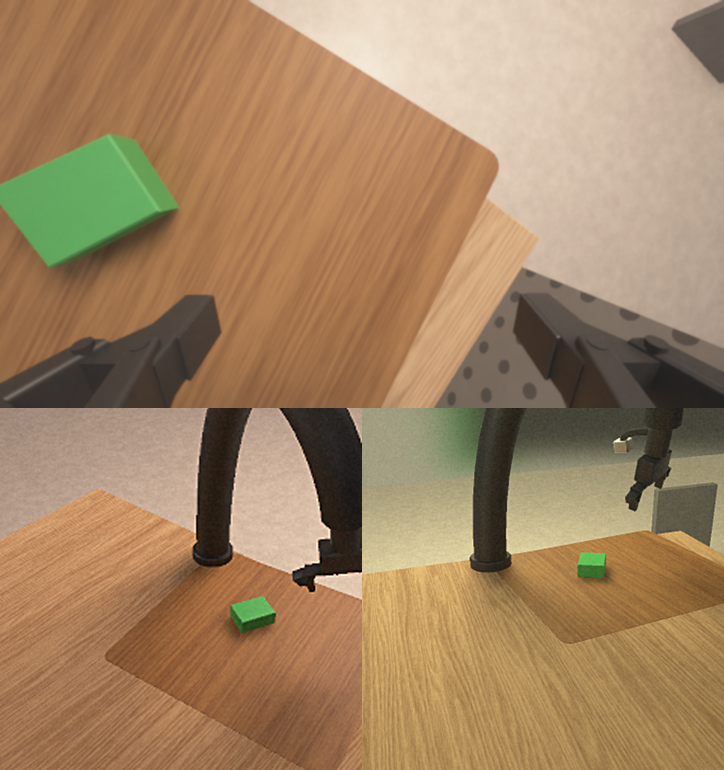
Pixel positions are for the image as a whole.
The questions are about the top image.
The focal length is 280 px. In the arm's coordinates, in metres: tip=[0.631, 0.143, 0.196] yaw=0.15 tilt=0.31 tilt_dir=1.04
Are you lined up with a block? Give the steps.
Block: at (86, 199)
Going straight down, the gripper lands at: (334, 240)
Gap right in the image: about -0.147 m
Gap up in the image: about 0.037 m
Image right, in the arm's axes = (cos(yaw), sin(yaw)) = (cos(0.15), sin(0.15)) = (0.989, 0.149)
Image up, in the arm's axes = (-sin(yaw), cos(yaw)) = (-0.149, 0.989)
Move = gap right * image right + gap up * image up = -0.147 * (0.989, 0.149) + 0.037 * (-0.149, 0.989) = (-0.151, 0.015) m
New position = tip + move = (0.631, 0.143) + (-0.151, 0.015) = (0.480, 0.158) m
Distance to move = sqrt((-0.151)^2 + 0.015^2) = 0.152 m
Lined up (within 0.02 m)? 0.152 >= 0.02, so no
